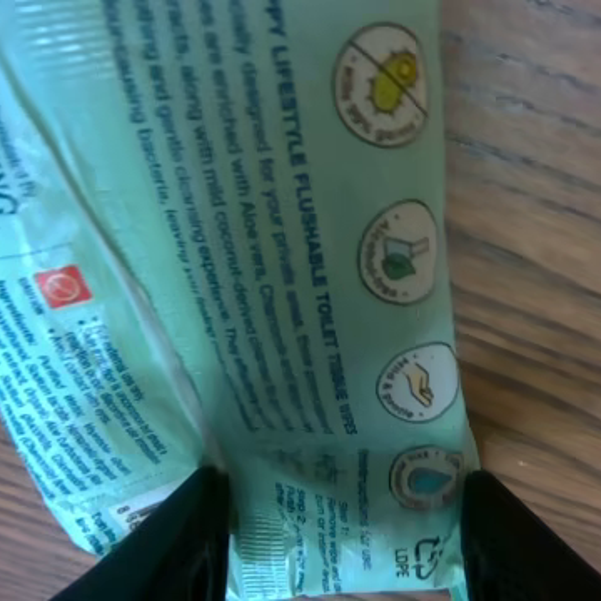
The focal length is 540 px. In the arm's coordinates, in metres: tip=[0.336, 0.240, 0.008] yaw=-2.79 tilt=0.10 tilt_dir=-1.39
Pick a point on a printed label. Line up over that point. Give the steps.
Printed label: pixel (371, 75)
Going straight down, the gripper lands at: (356, 496)
Gap right in the picture ≈ 0.001 m
Gap up in the picture ≈ 0.068 m
Picture right, in the arm's axes = (cos(yaw), sin(yaw)) = (cos(-2.79), sin(-2.79)) = (-0.939, -0.344)
Picture up, in the arm's axes = (-sin(yaw), cos(yaw)) = (0.344, -0.939)
Move = gap right × picture right + gap up × picture up = 0.001 × (-0.939, -0.344) + 0.068 × (0.344, -0.939) = (0.022, -0.064) m
Goal = tip + move = (0.336, 0.240) + (0.022, -0.064) = (0.358, 0.176) m
Length of the move = √(0.022² + (-0.064)²) = 0.068 m
Already lined up (within 0.02 m)? 0.068 ≥ 0.02, so no
